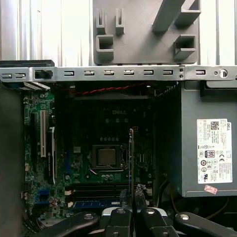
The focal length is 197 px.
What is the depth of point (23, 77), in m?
0.214
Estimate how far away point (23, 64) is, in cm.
23.6
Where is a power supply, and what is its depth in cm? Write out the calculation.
Pixel: (214, 148)
Edges: (202, 97), (202, 195)
Size in pixels = 195 - 97 = 98 px
Physical size: about 11.8 cm
Depth = focal length * physical size / size in pixels = 197 * 11.8 / 98 = 23.7 cm
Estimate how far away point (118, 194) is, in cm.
36.4
